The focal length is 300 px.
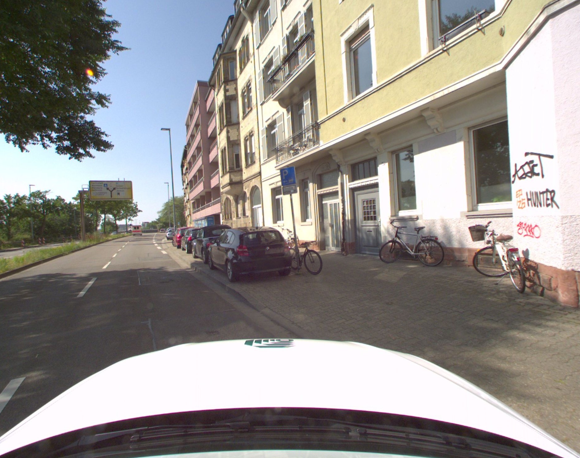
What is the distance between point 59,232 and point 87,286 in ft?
265

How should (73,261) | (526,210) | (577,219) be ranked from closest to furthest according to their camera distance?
(577,219) → (526,210) → (73,261)

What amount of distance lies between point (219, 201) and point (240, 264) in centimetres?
2666

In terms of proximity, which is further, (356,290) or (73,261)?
(73,261)

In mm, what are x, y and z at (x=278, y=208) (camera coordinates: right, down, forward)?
(-738, -1229, 17668)

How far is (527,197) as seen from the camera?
5.41 m

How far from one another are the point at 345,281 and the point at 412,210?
366cm

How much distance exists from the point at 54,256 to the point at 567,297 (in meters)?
23.7

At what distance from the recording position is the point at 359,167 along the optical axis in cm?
1178

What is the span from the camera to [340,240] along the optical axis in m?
12.4

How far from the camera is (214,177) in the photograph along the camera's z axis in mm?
30468

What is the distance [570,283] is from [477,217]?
3.17 m

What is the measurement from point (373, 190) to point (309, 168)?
3920 mm

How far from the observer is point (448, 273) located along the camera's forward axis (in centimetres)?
710

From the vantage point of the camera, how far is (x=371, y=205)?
10869 mm

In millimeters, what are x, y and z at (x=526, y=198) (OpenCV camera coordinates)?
(4000, -517, 5474)

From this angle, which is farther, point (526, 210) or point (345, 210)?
point (345, 210)

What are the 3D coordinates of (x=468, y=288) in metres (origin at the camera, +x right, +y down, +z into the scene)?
(3.23, 1.06, 5.78)

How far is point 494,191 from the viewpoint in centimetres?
732

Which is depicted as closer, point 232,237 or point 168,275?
point 232,237

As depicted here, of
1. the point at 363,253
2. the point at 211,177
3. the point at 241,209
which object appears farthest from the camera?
the point at 211,177

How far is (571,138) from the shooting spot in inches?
174

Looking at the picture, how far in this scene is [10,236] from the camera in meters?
43.0
